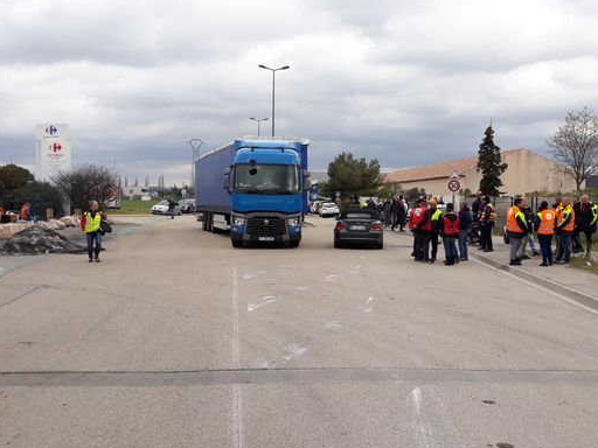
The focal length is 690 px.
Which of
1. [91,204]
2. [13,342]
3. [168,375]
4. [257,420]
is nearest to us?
[257,420]

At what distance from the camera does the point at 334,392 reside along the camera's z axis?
6.04m

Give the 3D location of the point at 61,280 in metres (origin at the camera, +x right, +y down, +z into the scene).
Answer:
(-4.80, 1.14, 14.10)

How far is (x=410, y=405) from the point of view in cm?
567

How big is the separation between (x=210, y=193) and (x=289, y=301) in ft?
69.5

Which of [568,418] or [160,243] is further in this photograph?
[160,243]

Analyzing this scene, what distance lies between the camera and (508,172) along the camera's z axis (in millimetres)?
79217

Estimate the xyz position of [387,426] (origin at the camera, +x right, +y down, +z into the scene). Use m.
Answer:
(0.65, 1.50, 5.15)

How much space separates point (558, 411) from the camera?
18.4 feet

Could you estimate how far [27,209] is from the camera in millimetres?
30739

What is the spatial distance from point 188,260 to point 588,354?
12.3m

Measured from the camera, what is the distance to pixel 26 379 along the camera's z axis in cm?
656

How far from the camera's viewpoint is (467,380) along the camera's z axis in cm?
648

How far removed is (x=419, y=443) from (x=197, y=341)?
3898mm

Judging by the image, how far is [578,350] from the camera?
8.00m

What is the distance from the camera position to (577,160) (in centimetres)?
5332

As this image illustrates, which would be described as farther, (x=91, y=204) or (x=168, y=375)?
(x=91, y=204)

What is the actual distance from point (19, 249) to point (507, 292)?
14.2 metres

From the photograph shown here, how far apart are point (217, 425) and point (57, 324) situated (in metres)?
4.86

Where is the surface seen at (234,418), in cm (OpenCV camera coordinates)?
(-50, 149, 535)

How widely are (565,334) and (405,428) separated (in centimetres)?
472

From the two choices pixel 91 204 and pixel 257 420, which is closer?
pixel 257 420

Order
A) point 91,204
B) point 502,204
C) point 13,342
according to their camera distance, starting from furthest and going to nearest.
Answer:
point 502,204, point 91,204, point 13,342
